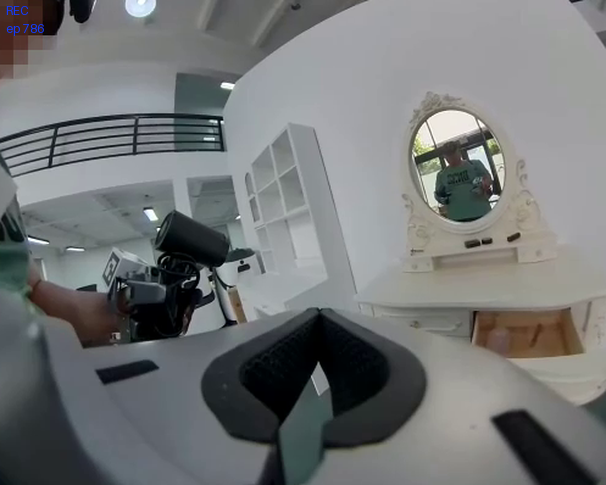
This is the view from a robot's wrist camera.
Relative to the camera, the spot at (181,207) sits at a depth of 8.8 ft.
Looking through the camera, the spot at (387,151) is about 3.1 ft away.
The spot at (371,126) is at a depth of 3.2 ft.
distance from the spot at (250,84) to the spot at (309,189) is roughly 7.0 ft
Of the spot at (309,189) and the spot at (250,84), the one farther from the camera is the spot at (250,84).
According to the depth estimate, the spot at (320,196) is 4.3 ft from the camera.
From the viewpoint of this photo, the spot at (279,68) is 4.8 ft away.
